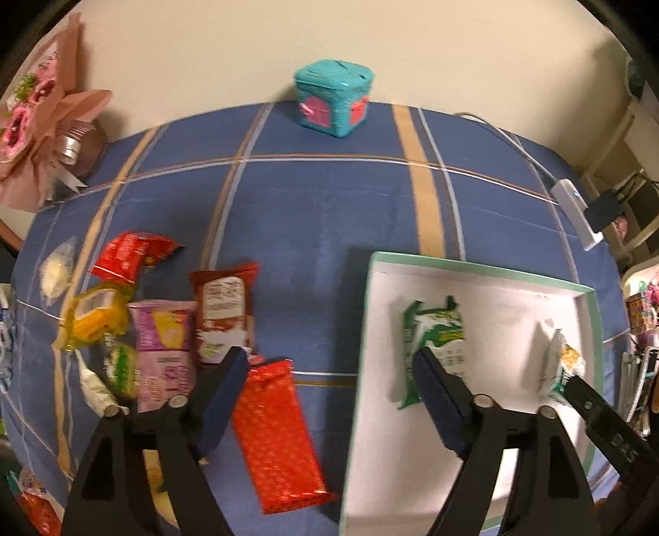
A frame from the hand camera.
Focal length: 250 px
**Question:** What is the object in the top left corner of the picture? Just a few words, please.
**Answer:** A bouquet wrapped in pink

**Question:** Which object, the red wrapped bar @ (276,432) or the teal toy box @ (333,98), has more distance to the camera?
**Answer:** teal toy box

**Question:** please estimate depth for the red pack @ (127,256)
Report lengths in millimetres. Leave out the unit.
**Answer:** 169

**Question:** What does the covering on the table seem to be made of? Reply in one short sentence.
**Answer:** It seems to be made of woven fabric.

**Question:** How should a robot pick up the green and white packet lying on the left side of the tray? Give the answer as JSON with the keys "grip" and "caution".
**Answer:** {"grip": "pinch the packet gently across its middle", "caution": "avoid squeezing hard, as the soft wrapper could tear or its contents could be crushed"}

